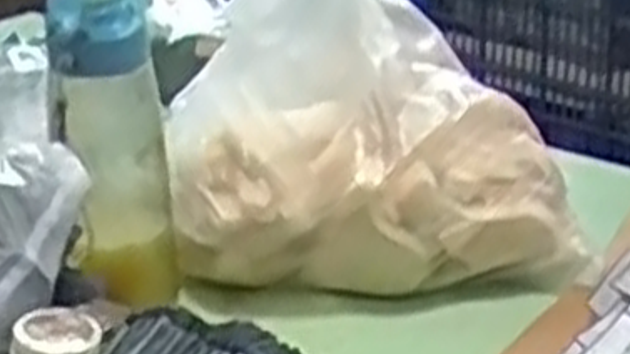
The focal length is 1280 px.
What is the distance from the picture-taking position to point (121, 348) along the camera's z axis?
0.598 meters

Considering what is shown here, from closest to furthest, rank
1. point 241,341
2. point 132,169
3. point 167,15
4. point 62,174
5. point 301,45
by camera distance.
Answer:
point 241,341 < point 62,174 < point 132,169 < point 301,45 < point 167,15

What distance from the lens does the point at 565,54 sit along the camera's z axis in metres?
1.751

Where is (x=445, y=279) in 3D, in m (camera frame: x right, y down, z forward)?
(0.091, 0.072, 0.896)

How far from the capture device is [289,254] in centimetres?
88.4

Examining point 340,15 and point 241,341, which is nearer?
point 241,341

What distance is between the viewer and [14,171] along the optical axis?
647 mm

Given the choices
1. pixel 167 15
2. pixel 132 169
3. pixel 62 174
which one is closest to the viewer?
pixel 62 174

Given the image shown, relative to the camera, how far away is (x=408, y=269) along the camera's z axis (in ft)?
2.916

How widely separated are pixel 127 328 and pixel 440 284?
13.44 inches

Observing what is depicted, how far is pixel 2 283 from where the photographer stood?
0.604 m

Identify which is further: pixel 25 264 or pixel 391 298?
pixel 391 298

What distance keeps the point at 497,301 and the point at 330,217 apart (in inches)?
5.50

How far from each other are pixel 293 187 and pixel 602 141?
1002 millimetres

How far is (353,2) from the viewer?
0.945 metres

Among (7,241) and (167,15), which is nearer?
(7,241)

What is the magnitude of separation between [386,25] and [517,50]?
84.1 cm

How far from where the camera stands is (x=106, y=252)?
83.0cm

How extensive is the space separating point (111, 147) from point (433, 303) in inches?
9.97

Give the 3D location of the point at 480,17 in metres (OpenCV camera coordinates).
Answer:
(0.235, -0.227, 1.811)

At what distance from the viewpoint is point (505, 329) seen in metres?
0.902

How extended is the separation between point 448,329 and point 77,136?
296 mm

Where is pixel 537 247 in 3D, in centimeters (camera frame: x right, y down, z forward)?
(15.4, 4.9, 88.2)
